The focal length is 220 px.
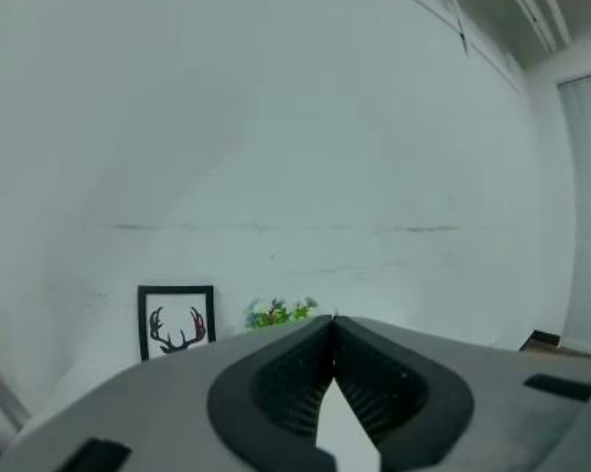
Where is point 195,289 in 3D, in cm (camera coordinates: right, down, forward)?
(-21.0, 11.3, 44.2)

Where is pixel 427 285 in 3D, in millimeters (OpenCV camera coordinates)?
(435, 177, 641)

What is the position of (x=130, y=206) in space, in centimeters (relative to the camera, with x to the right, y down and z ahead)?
(-34.1, -5.2, 40.1)

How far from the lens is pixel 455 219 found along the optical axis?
0.67 m

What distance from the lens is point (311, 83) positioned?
48.2 cm

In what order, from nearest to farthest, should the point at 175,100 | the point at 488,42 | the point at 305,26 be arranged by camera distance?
the point at 175,100
the point at 305,26
the point at 488,42

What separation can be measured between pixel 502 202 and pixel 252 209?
1207 millimetres

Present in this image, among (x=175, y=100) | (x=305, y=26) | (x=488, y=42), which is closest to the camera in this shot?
(x=175, y=100)

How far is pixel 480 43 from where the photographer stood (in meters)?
0.74

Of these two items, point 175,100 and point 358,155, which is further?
point 358,155

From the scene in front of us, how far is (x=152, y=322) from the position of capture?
1.320 feet

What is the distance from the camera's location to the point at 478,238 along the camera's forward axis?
733mm

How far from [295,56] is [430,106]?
20.41 inches

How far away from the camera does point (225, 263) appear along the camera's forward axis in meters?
0.46

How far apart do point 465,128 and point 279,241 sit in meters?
0.91

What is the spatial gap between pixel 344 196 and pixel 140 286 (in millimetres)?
502

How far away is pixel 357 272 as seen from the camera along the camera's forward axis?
0.56 m

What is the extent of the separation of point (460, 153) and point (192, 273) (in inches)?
38.65

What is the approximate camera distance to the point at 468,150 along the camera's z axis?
68.8 cm

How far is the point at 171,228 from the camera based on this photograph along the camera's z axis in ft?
1.41

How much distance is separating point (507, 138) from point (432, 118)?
0.77 metres

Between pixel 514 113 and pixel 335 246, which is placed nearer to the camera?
pixel 335 246

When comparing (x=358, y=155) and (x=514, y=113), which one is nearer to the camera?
(x=358, y=155)
